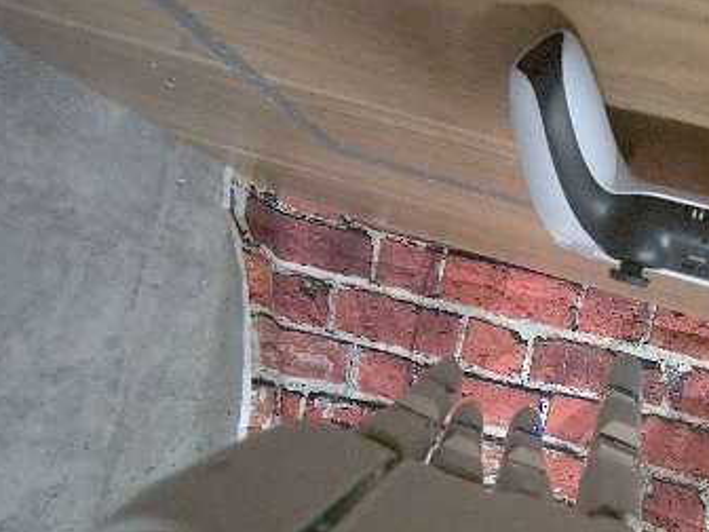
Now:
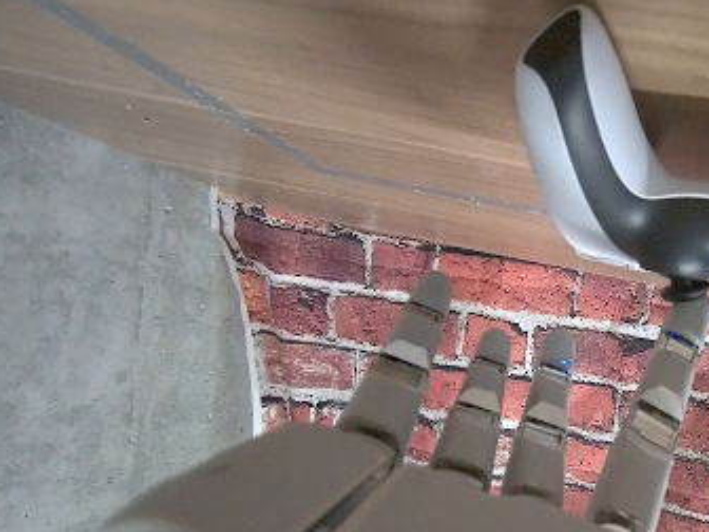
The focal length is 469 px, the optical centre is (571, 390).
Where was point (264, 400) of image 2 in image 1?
[255, 382]
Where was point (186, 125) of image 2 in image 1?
[209, 90]
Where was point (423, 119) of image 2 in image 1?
[444, 93]
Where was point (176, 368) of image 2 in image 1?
[169, 341]
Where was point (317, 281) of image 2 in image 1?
[322, 272]
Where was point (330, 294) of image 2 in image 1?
[333, 286]
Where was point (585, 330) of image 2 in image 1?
[585, 344]
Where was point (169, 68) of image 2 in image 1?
[198, 21]
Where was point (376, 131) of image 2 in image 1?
[397, 106]
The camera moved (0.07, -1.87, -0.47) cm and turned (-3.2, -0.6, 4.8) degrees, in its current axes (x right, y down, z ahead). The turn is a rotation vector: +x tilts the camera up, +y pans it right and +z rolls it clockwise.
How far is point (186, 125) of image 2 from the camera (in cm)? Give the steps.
Match in image 1: (209, 90)
Lens distortion: small, but non-square pixels can throw off triangulation
Depth ~ 29.9 cm
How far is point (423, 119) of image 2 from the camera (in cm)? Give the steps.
Match in image 1: (444, 93)
Lens distortion: small, but non-square pixels can throw off triangulation
Depth ~ 21.3 cm
